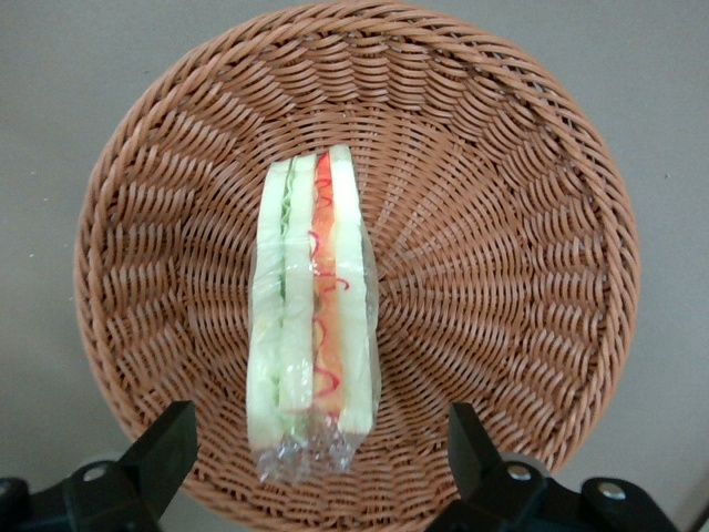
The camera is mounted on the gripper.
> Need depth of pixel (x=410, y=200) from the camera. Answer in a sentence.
Pixel (x=410, y=200) lies at roughly 0.254 m from the camera.
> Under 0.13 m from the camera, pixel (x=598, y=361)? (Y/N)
N
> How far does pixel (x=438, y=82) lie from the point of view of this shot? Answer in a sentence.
Pixel (x=438, y=82) sits 0.218 m from the camera.
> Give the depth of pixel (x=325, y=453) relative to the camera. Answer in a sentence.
Looking through the camera, pixel (x=325, y=453) is about 0.159 m away.
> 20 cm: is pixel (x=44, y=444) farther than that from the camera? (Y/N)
Y
